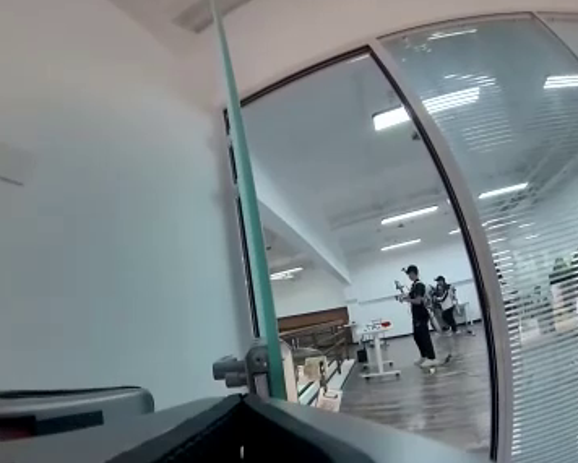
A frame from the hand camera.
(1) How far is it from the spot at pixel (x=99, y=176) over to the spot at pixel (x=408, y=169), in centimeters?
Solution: About 489.3 centimeters, straight-line.
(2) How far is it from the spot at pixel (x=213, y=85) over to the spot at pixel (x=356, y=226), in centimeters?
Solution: About 390.3 centimeters, straight-line.
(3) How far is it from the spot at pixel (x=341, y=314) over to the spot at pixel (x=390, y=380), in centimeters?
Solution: About 149.4 centimeters, straight-line.
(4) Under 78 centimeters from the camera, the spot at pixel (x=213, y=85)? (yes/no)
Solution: no
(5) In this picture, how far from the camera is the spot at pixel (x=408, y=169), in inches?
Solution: Depth: 176.7 inches.
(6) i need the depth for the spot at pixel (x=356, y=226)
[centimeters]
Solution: I'd say 482.8 centimeters.
